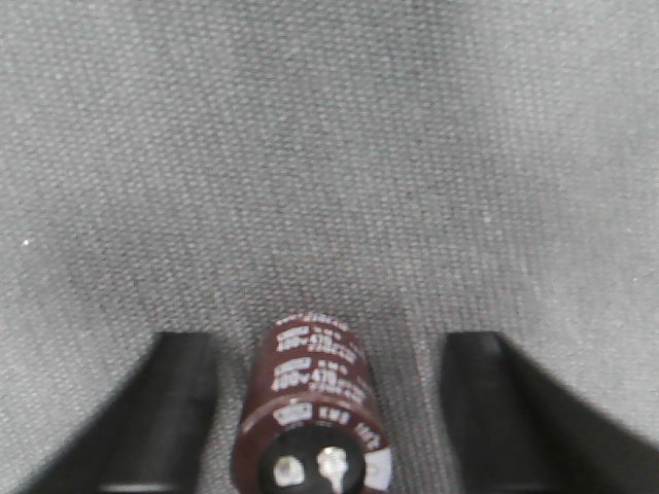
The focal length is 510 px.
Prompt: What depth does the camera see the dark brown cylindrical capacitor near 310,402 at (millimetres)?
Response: 91 millimetres

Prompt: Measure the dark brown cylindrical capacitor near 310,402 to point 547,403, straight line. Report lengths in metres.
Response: 0.039 metres

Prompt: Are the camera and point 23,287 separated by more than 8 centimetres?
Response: Yes

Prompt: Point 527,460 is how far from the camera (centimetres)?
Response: 7.4 centimetres

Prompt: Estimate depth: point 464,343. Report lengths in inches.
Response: 4.1 inches

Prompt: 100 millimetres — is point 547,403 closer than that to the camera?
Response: Yes

